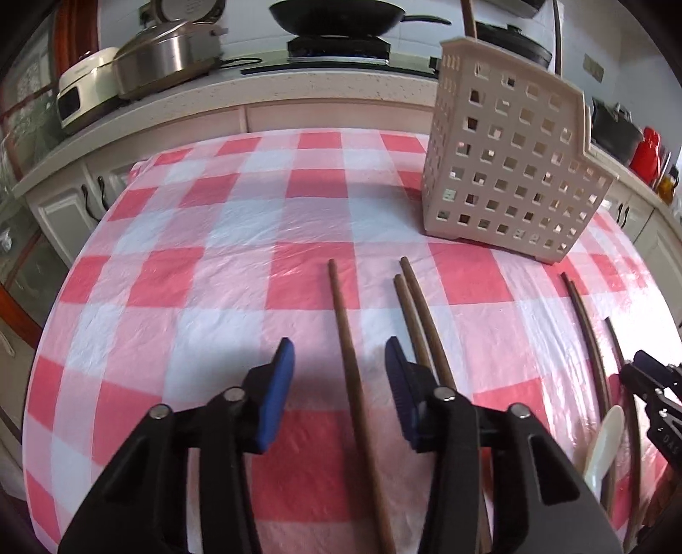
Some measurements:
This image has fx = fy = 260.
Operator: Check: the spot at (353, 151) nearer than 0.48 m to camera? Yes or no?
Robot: yes
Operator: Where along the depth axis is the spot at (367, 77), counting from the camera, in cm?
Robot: 27.0 cm
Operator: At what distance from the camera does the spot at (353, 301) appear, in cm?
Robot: 15.6 cm
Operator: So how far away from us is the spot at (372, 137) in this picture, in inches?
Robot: 12.9 in
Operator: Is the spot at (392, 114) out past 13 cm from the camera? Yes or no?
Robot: yes
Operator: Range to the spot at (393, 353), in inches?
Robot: 4.1 in
